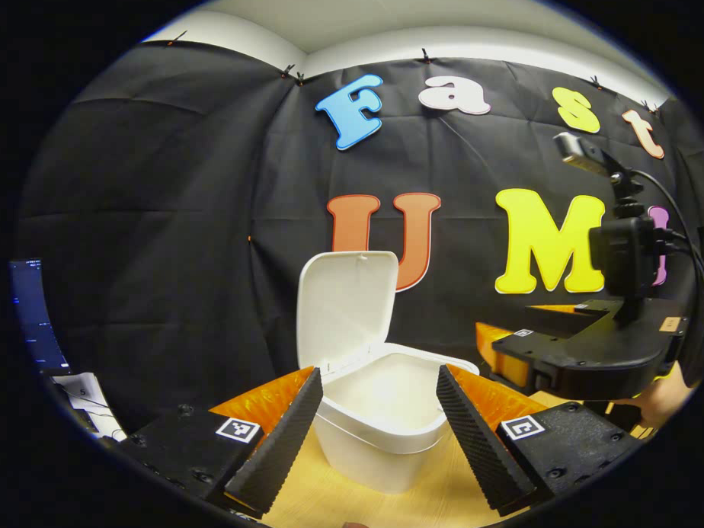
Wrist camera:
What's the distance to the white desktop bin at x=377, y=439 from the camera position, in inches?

7.0 in

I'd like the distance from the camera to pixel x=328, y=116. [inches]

27.7 in

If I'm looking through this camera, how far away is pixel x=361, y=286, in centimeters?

32.5 cm

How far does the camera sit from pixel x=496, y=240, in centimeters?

51.9 cm

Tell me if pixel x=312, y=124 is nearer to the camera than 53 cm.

no

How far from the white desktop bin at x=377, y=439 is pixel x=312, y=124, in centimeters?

94.0 cm

